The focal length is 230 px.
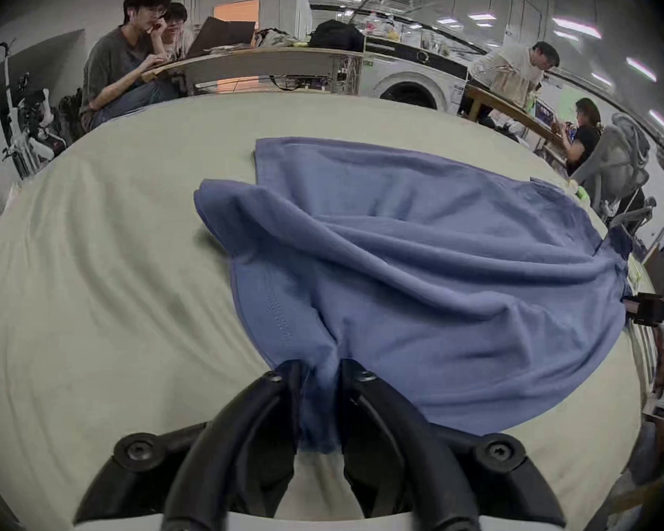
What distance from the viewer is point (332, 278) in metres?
0.16

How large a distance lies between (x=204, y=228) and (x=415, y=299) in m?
0.17

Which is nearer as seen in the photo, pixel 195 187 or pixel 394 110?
pixel 195 187

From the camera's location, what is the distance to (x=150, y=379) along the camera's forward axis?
7.7 centimetres

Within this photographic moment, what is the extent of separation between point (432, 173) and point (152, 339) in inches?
11.14

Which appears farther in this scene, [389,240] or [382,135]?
[382,135]

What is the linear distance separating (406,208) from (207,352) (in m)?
0.18

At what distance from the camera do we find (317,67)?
2.444ft

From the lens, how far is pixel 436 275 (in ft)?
0.57

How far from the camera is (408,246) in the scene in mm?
175

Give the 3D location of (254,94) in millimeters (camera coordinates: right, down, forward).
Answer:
(-230, -526, 532)

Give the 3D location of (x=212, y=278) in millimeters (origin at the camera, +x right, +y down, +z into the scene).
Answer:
(-70, 8, 120)

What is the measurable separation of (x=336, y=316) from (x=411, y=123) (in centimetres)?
47.6

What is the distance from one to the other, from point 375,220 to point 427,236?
5.0 cm

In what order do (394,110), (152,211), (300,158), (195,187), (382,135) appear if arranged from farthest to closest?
(394,110) → (382,135) → (300,158) → (195,187) → (152,211)

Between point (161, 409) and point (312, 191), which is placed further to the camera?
point (312, 191)

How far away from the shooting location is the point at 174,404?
0.07 metres

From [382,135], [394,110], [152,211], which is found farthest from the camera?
[394,110]

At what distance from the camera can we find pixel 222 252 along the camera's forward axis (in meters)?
0.15

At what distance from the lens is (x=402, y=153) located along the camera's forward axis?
0.23 metres

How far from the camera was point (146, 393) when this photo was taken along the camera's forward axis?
2.84 inches

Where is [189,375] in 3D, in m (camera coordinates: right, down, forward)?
(-0.066, 0.052, 0.084)

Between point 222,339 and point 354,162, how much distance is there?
0.20 meters
